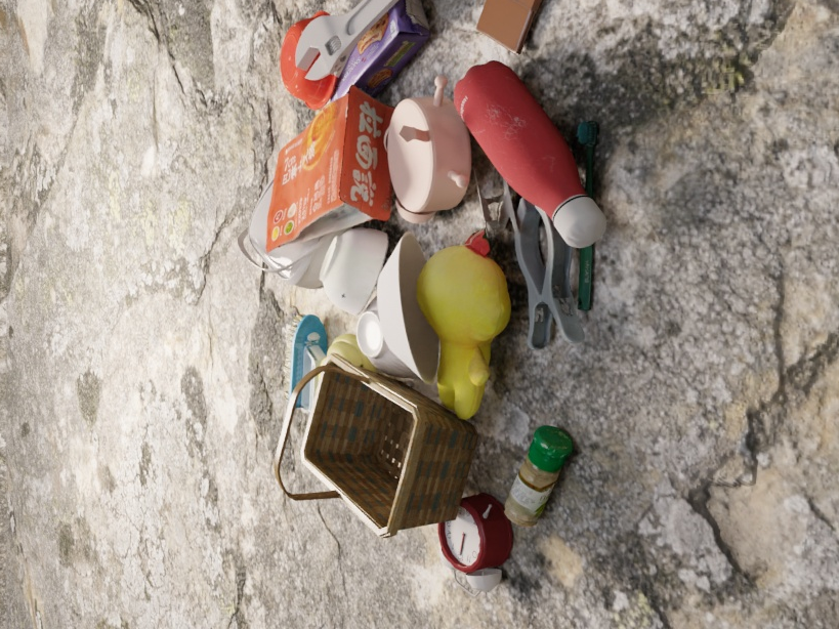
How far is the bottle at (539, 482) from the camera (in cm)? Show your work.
Edge pixels: (559, 427), (518, 525)
Actual size across the line of sight ≈ 11.1 cm
Size in the image = √((559 − 518)² + (525 − 427)²) = 106 px
Focal length ≈ 940 px
Depth = focal length × actual size / size in the image = 940 × 11.1 / 106 = 98.4 cm
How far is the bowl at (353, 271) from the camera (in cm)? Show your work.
Edge pixels: (371, 228), (342, 310)
Actual size across the line of sight ≈ 11.1 cm
Size in the image = √((371 − 342)² + (310 − 228)²) = 87 px
Depth = focal length × actual size / size in the image = 940 × 11.1 / 87 = 119.9 cm
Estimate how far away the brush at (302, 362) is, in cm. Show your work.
Edge pixels: (317, 316), (297, 406)
Actual size across the line of sight ≈ 13.1 cm
Size in the image = √((317 − 297)² + (406 − 316)²) = 92 px
Depth = focal length × actual size / size in the image = 940 × 13.1 / 92 = 133.8 cm
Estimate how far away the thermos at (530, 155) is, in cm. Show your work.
Edge pixels: (467, 69), (596, 242)
Actual size across the line of sight ≈ 21.7 cm
Size in the image = √((596 − 467)² + (242 − 69)²) = 216 px
Depth = focal length × actual size / size in the image = 940 × 21.7 / 216 = 94.4 cm
